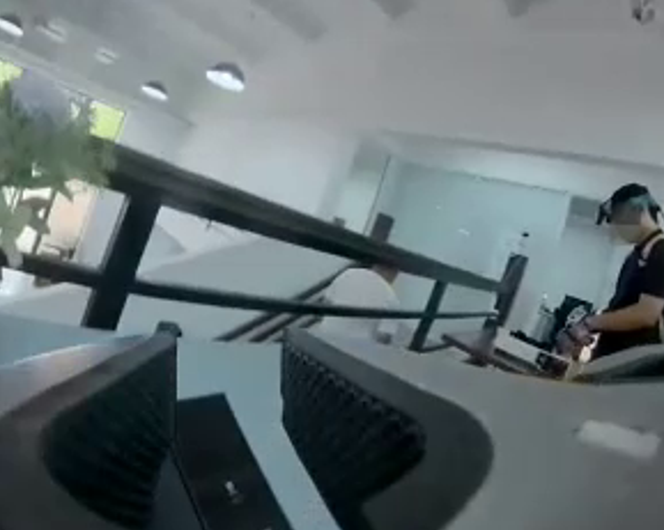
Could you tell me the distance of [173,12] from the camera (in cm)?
367.6

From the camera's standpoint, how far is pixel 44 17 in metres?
3.112

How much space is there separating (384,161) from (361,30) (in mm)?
1986

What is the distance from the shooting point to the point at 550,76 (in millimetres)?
2718

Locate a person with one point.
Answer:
[637,287]

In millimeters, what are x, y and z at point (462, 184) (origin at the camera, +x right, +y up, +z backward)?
(1862, 1041, -4872)

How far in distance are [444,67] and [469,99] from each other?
468 mm

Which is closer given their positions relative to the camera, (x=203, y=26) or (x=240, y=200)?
(x=240, y=200)

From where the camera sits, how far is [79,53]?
405.5cm

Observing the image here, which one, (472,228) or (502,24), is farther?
(472,228)

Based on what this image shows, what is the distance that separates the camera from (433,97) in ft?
11.029

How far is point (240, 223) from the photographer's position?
68.1 cm

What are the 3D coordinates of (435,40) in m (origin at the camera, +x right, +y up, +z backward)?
(1.254, 2.314, -3.292)

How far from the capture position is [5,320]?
334 mm

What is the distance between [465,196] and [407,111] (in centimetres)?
179.5

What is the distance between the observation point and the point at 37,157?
218mm

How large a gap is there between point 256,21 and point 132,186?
455.4 centimetres

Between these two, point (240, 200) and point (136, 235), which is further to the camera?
point (240, 200)
